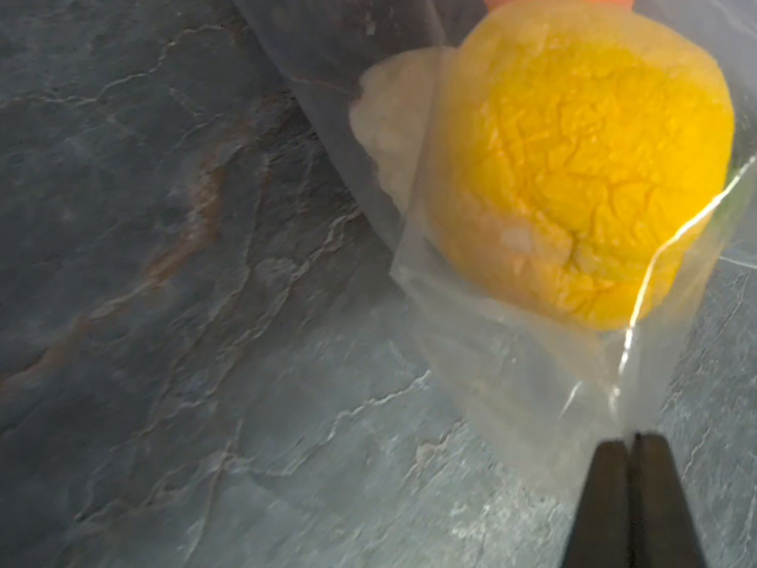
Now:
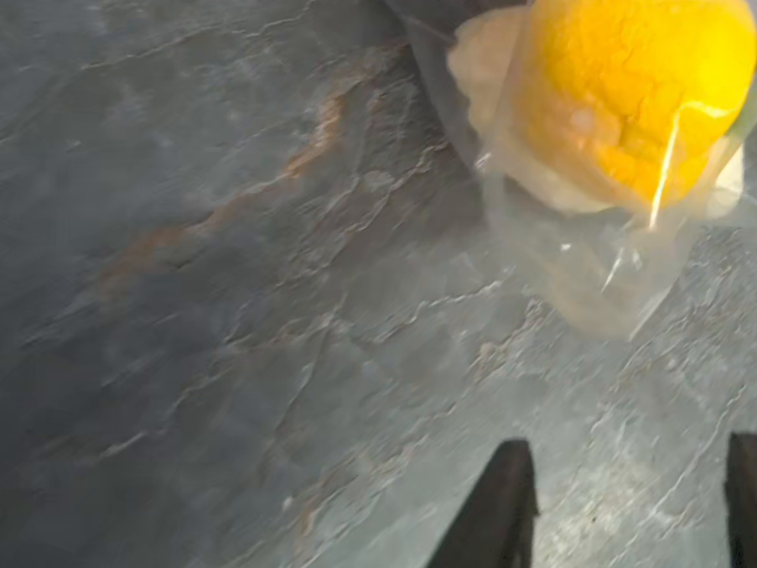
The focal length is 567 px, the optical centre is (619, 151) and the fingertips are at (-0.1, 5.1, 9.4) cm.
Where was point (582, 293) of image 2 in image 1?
[532, 423]
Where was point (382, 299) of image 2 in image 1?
[289, 420]
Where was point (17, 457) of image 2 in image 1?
out of view
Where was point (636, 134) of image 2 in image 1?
[591, 251]
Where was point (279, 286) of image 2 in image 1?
[149, 431]
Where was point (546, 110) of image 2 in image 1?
[468, 226]
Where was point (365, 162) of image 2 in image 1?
[256, 249]
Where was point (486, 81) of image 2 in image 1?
[398, 153]
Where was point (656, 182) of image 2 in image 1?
[627, 311]
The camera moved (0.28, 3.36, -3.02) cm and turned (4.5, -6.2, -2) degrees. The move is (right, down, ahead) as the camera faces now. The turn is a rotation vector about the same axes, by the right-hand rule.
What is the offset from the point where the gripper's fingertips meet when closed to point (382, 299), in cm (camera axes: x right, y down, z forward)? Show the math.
Match in image 1: (289, 420)
Lens distortion: small
Corrected for the turn = (289, 420) rotated by (-4.5, 6.2, 2) degrees = (346, 449)
Parallax in y = 449 - 299 = 150 px
Pixels from centre = 449 - 151 = 298 px
Depth = (focal length × move down - pixels from centre × move ahead) / parallax = (567 × 3.36 - 298 × (-3.02)) / 150 = (1905.12 - (-899.96)) / 150 = 2805.08 / 150 = 18.7 cm
Right of the camera ≈ -7.8 cm
Down from the camera ≈ 4.6 cm
Offset = (right, down, depth) - fingertips = (-7.8, 4.6, 18.7) - (-0.1, 5.1, 9.4) = (-7.7, -0.5, 9.3) cm
Between the fingers? no
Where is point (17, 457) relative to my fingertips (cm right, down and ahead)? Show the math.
Match in image 1: out of view, so can't triangulate
Depth ≈ 14.0 cm
Right of the camera ≈ -14.9 cm
Down from the camera ≈ 7.1 cm
Offset = (right, down, depth) - fingertips = (-14.9, 7.1, 14.0) - (-0.1, 5.1, 9.4) = (-14.8, 2.0, 4.6) cm
Between the fingers? no
